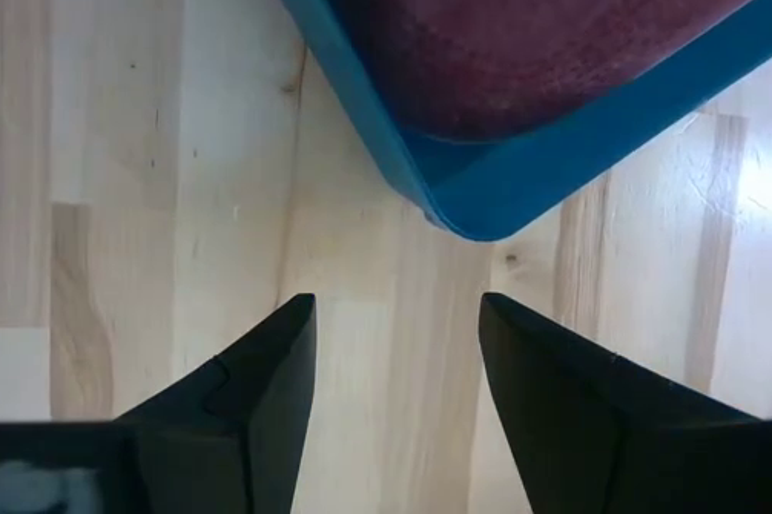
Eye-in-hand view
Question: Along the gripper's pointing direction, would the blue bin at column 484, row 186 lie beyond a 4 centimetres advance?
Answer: Yep

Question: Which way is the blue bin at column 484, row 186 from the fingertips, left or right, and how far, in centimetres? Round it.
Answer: 4 centimetres right

